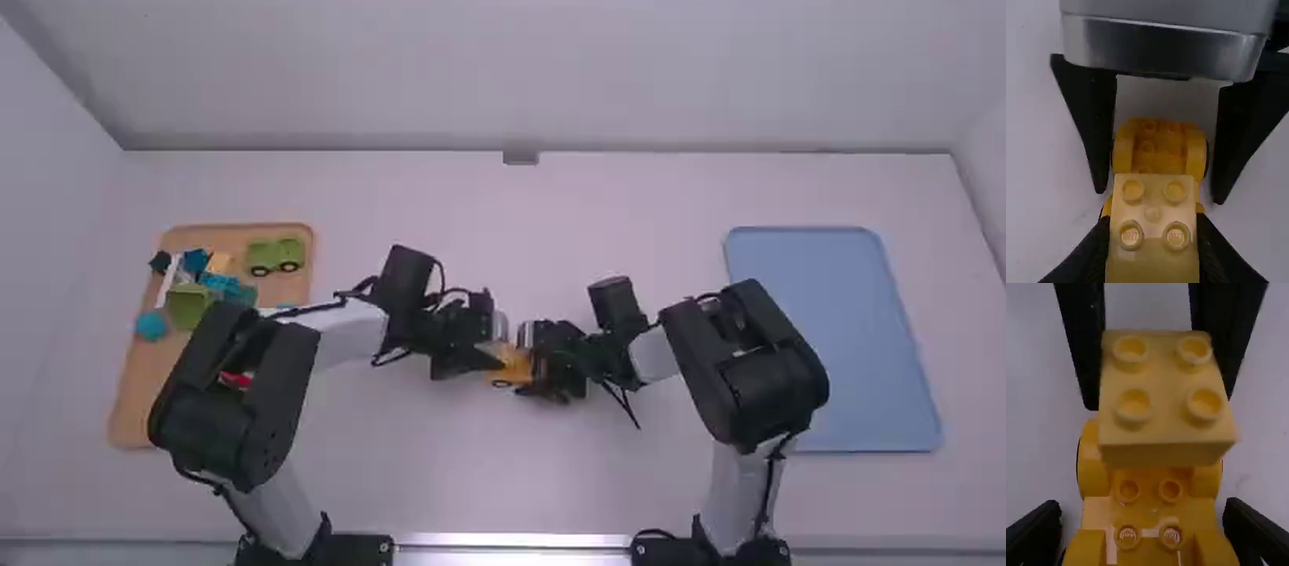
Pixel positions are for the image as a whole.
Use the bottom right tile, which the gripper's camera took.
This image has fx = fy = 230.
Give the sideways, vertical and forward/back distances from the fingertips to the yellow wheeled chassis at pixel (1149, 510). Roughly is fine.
right by 0 cm, then up by 1 cm, then back by 1 cm

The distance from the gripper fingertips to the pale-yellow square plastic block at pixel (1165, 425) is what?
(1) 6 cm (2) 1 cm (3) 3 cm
(1) 6 cm

